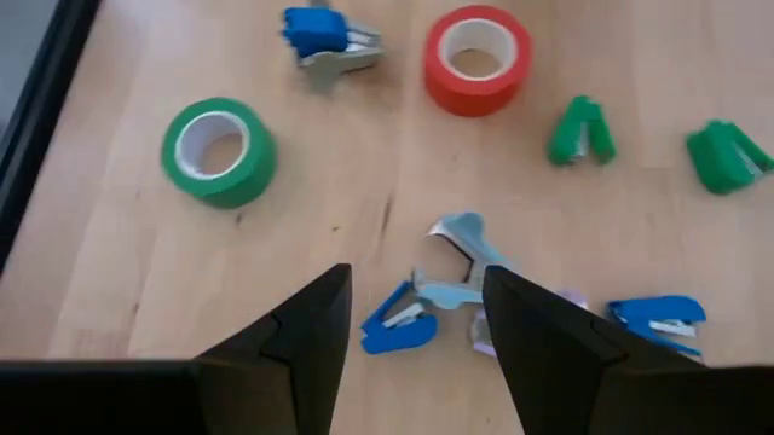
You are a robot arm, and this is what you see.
Determine whether the blue stapler remover @ 399,320 is within 160 mm of the end-effector fingertips.
(a) No (b) Yes
=> (b) Yes
how much do i slide the jaws over and up or down so they're lined up on the red tape @ 477,59
(a) left 47 mm, down 62 mm (b) right 47 mm, up 62 mm (c) right 47 mm, down 62 mm (d) left 47 mm, up 62 mm
=> (b) right 47 mm, up 62 mm
Determine the axial distance between the fingertips and the red tape @ 477,59.
(a) 287 mm (b) 172 mm
=> (b) 172 mm
